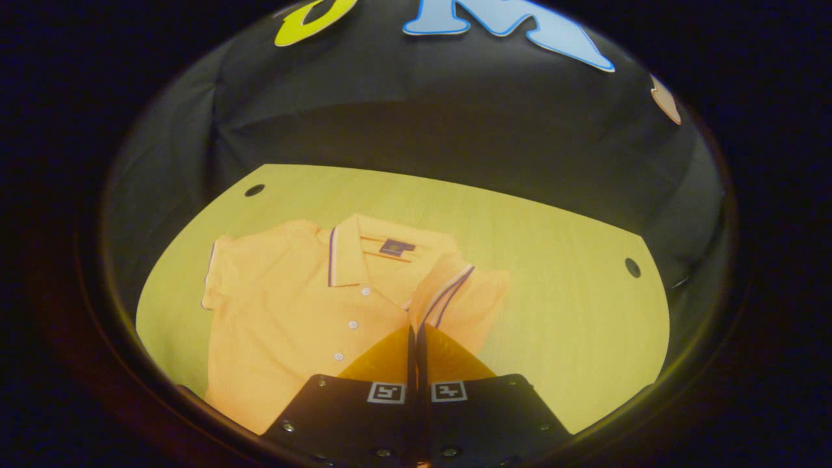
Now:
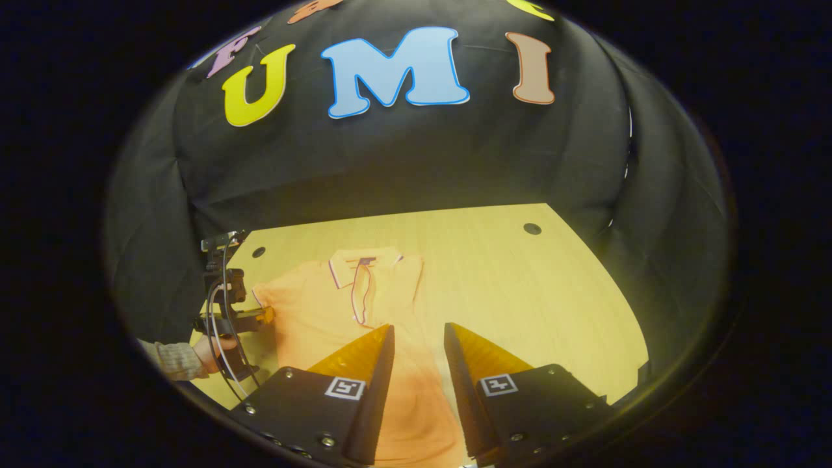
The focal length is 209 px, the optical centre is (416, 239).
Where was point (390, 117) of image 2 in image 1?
[497, 49]
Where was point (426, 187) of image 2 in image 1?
[521, 160]
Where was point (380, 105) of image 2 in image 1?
[486, 32]
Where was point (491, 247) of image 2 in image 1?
[591, 281]
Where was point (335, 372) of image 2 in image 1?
on the gripper
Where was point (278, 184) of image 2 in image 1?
[308, 110]
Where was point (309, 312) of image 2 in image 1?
[261, 313]
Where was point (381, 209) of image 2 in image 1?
[442, 173]
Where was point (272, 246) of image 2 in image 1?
[273, 186]
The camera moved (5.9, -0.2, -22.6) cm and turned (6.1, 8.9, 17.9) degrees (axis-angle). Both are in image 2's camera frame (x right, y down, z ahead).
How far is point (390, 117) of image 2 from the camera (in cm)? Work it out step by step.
Same point in image 1: (497, 49)
Lens distortion: too large to triangulate
Depth ≈ 44.7 cm
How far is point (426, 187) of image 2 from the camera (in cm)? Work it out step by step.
Same point in image 1: (521, 160)
Lens distortion: too large to triangulate
Depth ≈ 60.4 cm
